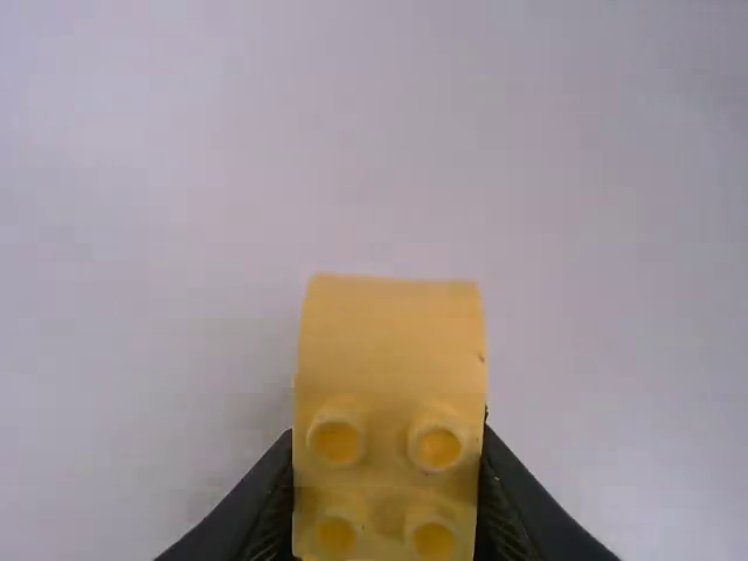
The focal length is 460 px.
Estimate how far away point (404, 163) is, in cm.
23.7
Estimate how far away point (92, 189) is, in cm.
21.2
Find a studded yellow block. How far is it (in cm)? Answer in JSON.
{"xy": [390, 380], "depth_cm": 7.2}
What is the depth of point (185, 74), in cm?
22.6
